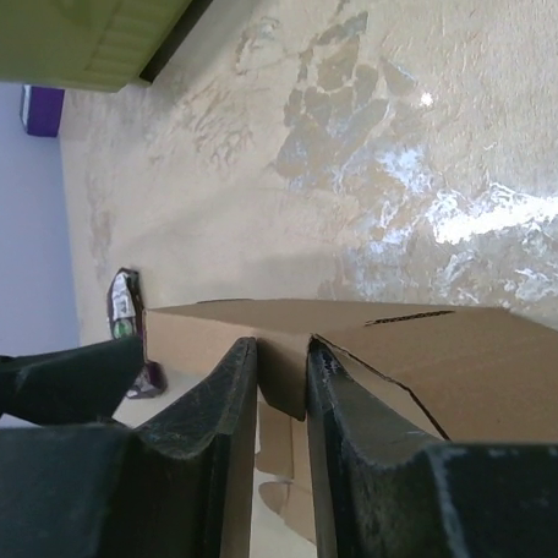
What is the Euclidean distance from the gripper fingertips to the box at (471,372), in inches?
2.2

